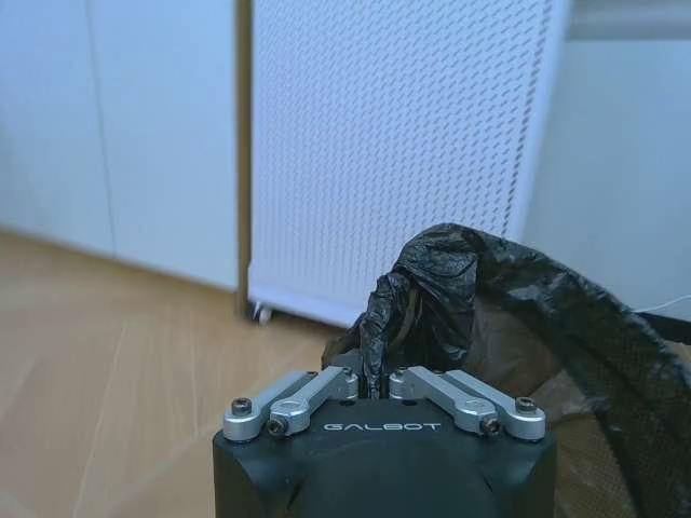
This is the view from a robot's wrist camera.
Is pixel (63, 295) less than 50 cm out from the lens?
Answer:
Nope
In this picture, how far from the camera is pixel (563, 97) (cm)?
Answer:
102.7 cm
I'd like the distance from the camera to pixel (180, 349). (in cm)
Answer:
86.4 cm
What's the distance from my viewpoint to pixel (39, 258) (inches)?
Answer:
49.6 in
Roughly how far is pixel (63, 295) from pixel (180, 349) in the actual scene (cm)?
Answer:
42.0 cm
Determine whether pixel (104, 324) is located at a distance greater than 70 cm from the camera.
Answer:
Yep
